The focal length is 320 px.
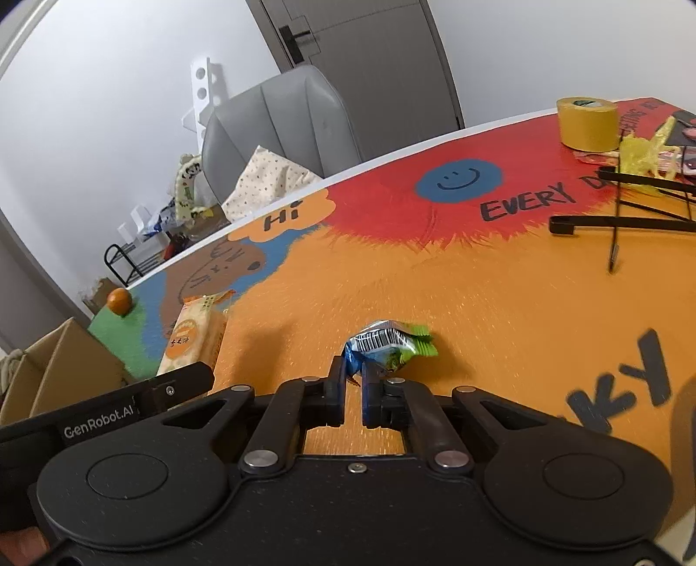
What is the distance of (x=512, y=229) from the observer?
239 mm

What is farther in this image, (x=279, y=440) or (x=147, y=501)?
(x=279, y=440)

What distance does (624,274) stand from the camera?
168 mm

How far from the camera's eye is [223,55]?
1288mm

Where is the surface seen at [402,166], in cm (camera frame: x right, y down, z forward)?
(5.6, -15.0, 38.2)

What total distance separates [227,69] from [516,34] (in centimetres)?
140.0

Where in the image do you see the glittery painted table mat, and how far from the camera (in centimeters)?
(479, 305), 20.2 centimeters

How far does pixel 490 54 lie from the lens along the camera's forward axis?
3.242 feet

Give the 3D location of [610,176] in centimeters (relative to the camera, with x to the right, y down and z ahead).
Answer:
(23.3, -10.3, 21.9)

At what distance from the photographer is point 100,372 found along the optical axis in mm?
218

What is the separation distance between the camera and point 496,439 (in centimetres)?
6.2

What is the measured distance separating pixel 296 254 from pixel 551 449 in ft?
0.977

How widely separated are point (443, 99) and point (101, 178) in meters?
2.204

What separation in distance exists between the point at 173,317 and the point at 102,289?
2.362 metres

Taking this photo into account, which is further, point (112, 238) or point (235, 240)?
point (112, 238)

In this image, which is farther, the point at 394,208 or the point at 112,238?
the point at 112,238

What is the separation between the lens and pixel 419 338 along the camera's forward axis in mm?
162

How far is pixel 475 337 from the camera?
18.7 centimetres
